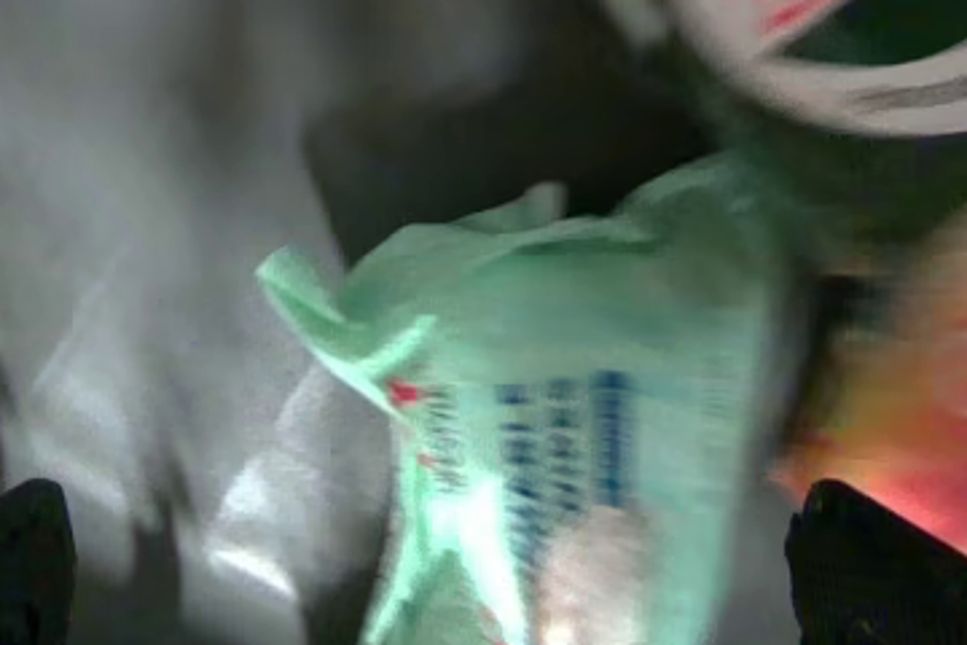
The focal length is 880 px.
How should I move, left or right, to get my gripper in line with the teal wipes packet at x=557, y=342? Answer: My answer: right.
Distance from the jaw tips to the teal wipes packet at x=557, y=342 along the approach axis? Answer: 2.3 centimeters in the pointing direction.
